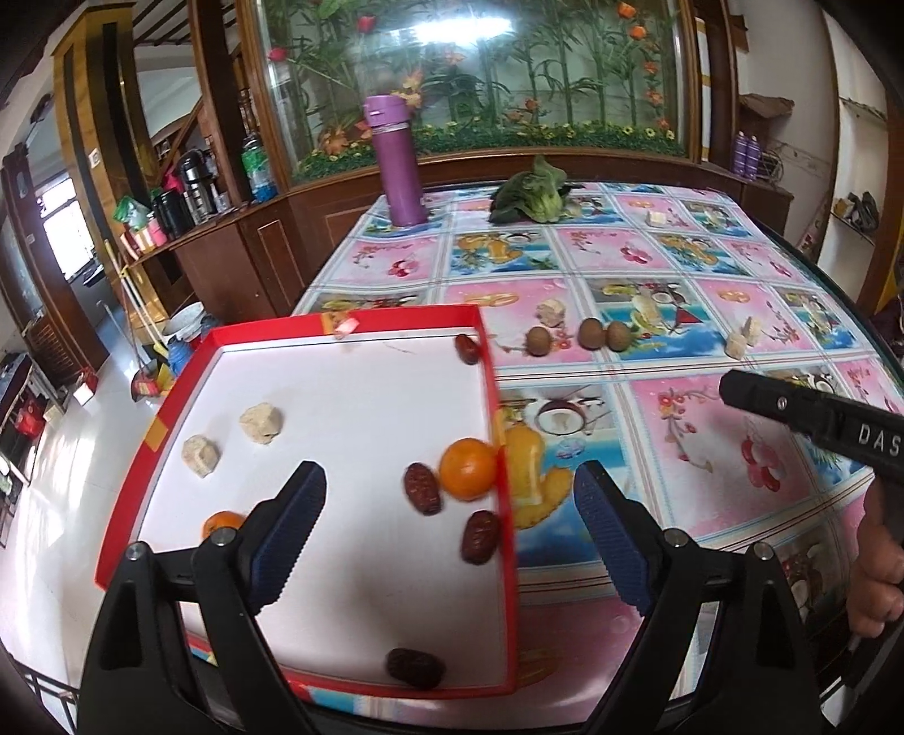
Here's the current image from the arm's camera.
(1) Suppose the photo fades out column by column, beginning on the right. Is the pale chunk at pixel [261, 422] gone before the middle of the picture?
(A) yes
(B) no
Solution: B
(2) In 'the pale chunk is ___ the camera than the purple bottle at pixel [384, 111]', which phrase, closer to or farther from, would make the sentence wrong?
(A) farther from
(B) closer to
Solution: A
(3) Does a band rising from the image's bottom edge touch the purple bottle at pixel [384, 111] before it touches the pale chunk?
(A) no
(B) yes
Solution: A
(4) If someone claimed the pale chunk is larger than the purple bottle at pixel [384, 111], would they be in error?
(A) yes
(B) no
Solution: A
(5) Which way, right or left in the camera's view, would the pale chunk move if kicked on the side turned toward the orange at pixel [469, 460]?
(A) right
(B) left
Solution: B
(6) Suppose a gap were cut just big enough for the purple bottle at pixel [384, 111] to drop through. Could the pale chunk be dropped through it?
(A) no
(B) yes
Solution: B
